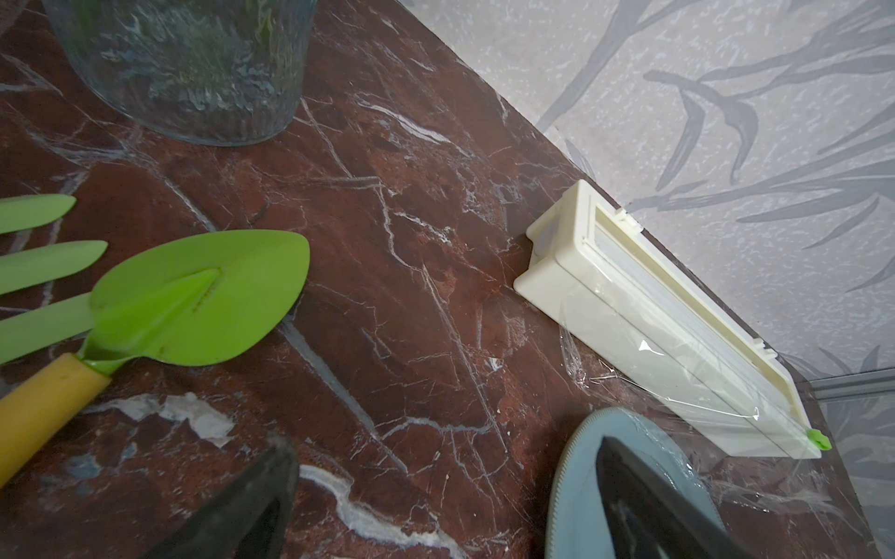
From the camera's view, to reach the green trowel, which way must the grey-blue plate at [577, 488] travel horizontally? -> left
Which horizontal direction in the frame leads the green trowel to the cream box at [580, 270]? -> right
To land on the grey-blue plate at [577, 488], should the cream box at [580, 270] move up or down on screen? -> down
